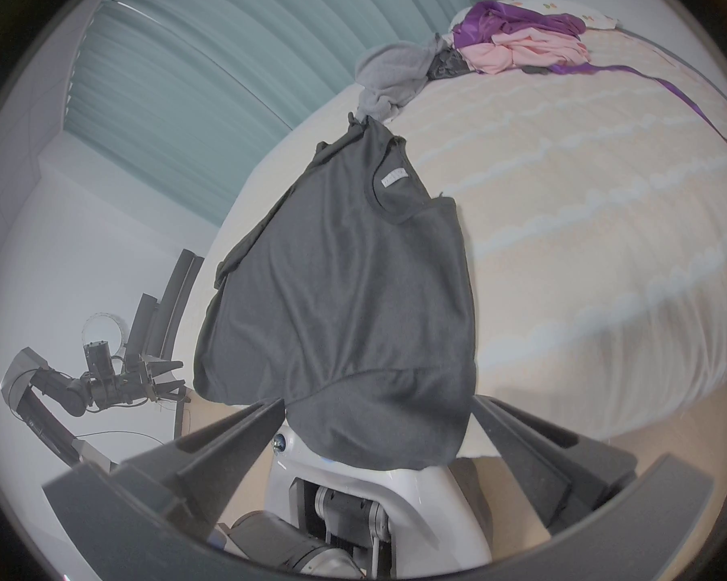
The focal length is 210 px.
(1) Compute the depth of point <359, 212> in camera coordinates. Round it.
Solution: 25 cm.
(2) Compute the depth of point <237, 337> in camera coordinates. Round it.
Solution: 32 cm.
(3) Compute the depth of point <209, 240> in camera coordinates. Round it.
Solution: 218 cm.
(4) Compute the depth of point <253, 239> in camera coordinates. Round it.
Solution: 45 cm.
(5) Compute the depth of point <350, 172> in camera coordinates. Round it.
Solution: 31 cm.
